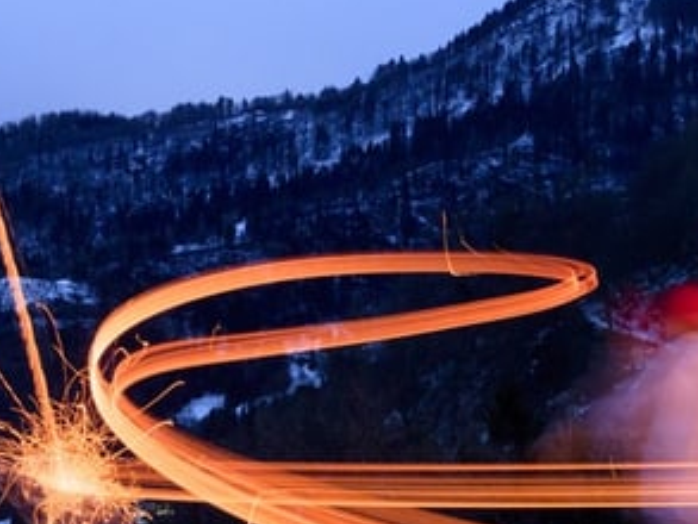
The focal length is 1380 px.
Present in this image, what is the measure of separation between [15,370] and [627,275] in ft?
89.8

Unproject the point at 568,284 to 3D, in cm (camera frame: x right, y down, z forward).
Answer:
(194, 21, 1224)

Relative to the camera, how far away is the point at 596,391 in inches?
1610

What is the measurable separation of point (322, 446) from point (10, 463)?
1653 centimetres

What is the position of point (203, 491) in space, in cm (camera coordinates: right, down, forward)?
(-86, 137, 815)

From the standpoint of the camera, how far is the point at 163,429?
9.85 meters

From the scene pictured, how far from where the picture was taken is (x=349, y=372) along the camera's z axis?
31805 millimetres

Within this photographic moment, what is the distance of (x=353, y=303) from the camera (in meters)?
79.2

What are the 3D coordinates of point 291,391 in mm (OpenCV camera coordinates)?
(-1659, 3798, 40078)

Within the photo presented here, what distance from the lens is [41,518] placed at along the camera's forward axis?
333 inches

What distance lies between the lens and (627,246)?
206ft

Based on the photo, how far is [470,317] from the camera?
39.2 feet

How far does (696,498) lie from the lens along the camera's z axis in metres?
8.20

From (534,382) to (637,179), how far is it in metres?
24.7

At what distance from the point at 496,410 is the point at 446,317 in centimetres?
1509

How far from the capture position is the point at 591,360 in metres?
48.2

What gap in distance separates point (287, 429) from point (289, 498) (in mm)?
19126
